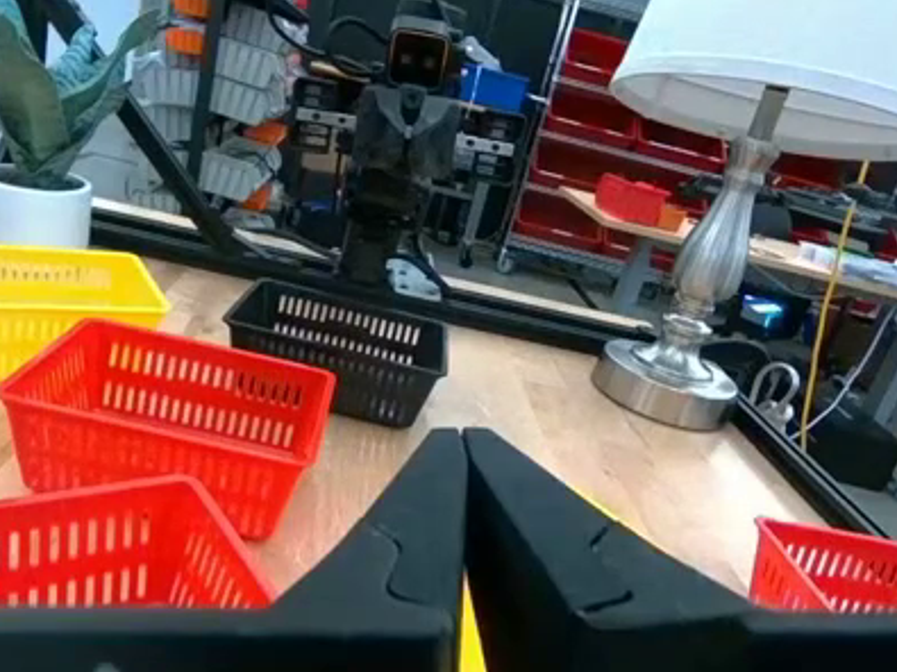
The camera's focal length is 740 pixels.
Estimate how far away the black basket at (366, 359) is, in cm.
49.0
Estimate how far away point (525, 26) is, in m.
4.273
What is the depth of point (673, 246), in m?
2.574
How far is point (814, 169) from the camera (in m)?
3.544
